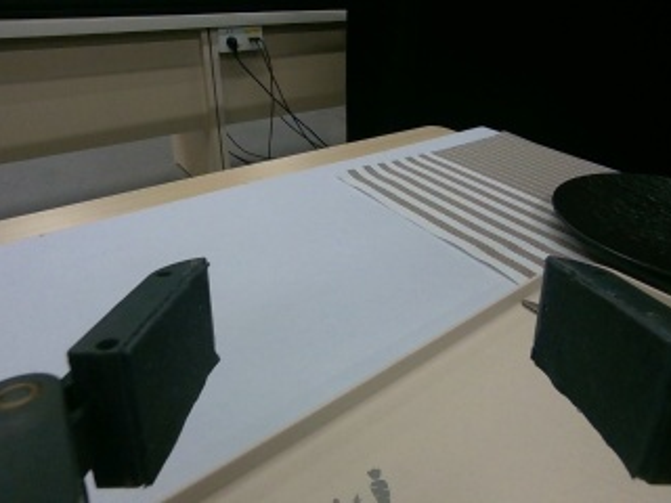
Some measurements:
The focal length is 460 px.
> camera to the point at 516,225 distance pls
43.5 centimetres
> At what distance from the camera does the point at 397,126 appear?
123.0 centimetres
> What is the depth value of the point at 347,198?
48.0 centimetres
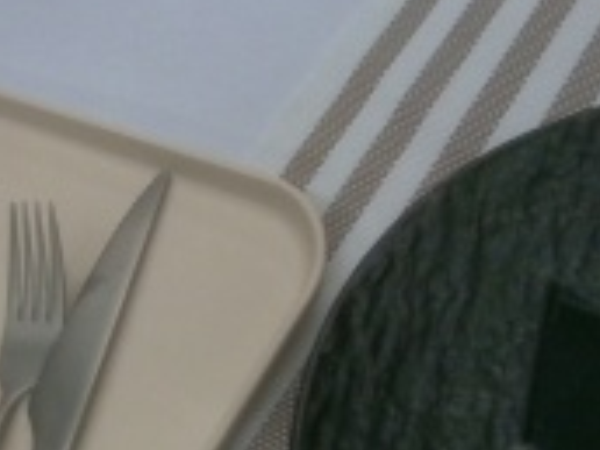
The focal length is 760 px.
> camera to the point at 556,8 distance pls
28.8 centimetres
> At what distance from the camera does the point at 22,277 appear?
26.0 centimetres
> What is the depth value of the point at 193,427?
21.6 centimetres
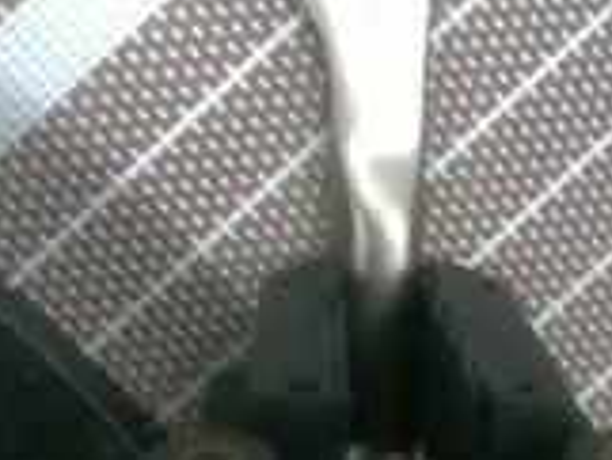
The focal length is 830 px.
> camera to the point at 134,363 distance pls
11.0 centimetres
> At what distance from the camera does the point at 427,347 appear?
8.7 centimetres
> What is the depth value of the point at 286,51?
10.8 centimetres
